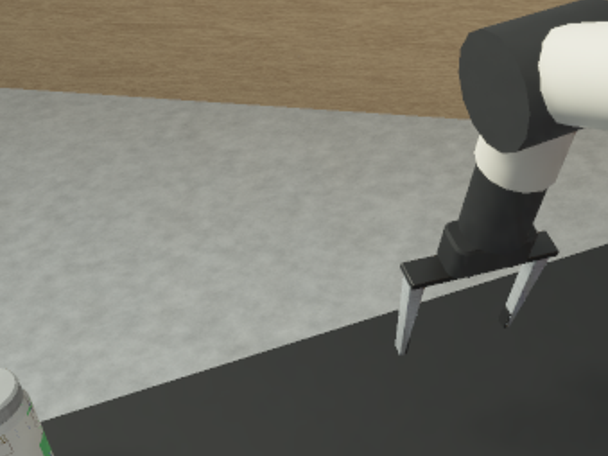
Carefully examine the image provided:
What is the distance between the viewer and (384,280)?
8.487ft

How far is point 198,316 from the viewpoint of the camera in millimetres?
2573

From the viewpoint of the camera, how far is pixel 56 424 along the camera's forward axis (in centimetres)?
84.2

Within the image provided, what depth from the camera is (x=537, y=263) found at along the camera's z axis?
679 mm

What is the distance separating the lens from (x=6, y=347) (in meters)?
2.585

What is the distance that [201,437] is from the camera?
0.798 meters
